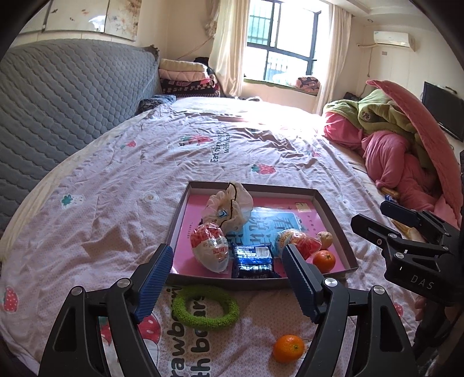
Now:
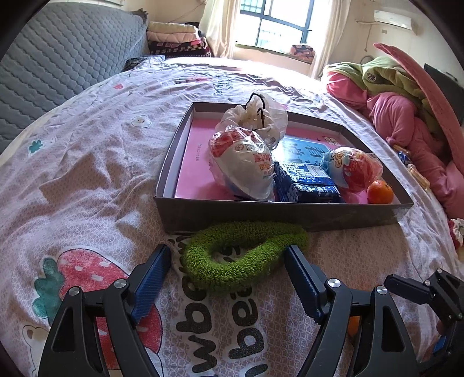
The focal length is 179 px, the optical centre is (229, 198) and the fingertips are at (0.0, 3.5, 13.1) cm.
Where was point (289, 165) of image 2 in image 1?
[242, 248]
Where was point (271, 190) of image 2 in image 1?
[227, 265]
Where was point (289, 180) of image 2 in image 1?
[237, 261]
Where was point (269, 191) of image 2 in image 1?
[225, 267]
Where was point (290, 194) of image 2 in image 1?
[237, 269]
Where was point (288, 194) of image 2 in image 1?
[236, 269]
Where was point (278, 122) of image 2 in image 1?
[245, 209]
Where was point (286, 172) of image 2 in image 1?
[237, 255]
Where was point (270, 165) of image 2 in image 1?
[223, 254]
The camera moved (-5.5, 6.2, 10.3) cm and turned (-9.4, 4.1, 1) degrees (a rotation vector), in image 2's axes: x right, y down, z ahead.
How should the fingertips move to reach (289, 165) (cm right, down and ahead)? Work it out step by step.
Same point in image 1: (242, 248)
Lens distortion: small
Corrected for the turn = (242, 248) rotated by (9.4, -4.1, -1) degrees = (230, 217)
Disparity in x = 230 − 289 = -59 px
Pixels from centre = 230 − 229 = 1 px
Depth = (focal length × move right − pixels from centre × move ahead) / disparity = (179 × (-5.5) − 1 × 10.3) / (-59) = (-984.5 − 10.3) / (-59) = -994.8 / (-59) = 16.9 cm
Right of the camera ≈ 5.9 cm
Down from the camera ≈ -3.3 cm
From the fingertips = (right, down, depth) − fingertips = (5.9, -3.3, 16.9) − (0.0, 3.5, 13.1) = (5.9, -6.8, 3.8) cm
Would the fingertips close on that exact spot? no
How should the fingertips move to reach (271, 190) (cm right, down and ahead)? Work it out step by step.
Same point in image 1: (227, 265)
Lens distortion: small
Corrected for the turn = (227, 265) rotated by (9.4, -4.1, -1) degrees = (215, 233)
Disparity in x = 215 − 271 = -56 px
Pixels from centre = 215 − 229 = -14 px
Depth = (focal length × move right − pixels from centre × move ahead) / disparity = (179 × (-5.5) − (-14) × 10.3) / (-56) = (-984.5 − (-144.2)) / (-56) = -840.3 / (-56) = 15.0 cm
Right of the camera = (x − centre x) × depth / focal length = (271 − 229) × 15.0 / 179 = 3.5 cm
Down from the camera = (y − centre y) × depth / focal length = (190 − 198) × 15.0 / 179 = -0.7 cm
From the fingertips = (right, down, depth) − fingertips = (3.5, -0.7, 15.0) − (0.0, 3.5, 13.1) = (3.5, -4.2, 1.9) cm
Would the fingertips close on that exact spot? no
